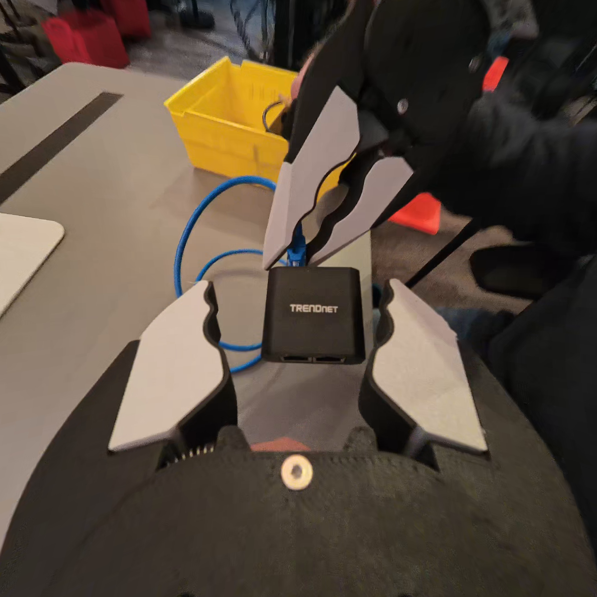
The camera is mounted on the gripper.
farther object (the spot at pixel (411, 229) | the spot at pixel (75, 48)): The spot at pixel (75, 48).
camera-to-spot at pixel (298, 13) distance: 194.1 cm.
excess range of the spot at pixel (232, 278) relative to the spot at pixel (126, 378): 28.1 cm.
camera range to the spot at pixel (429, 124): 13.6 cm.
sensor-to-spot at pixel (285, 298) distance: 13.3 cm.
